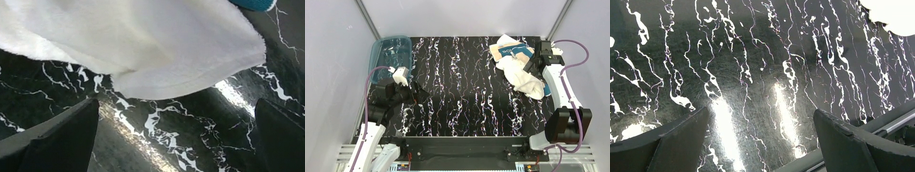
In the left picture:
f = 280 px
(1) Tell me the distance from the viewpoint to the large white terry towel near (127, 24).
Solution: Looks like 0.241 m.
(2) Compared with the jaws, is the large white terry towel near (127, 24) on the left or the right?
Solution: Left!
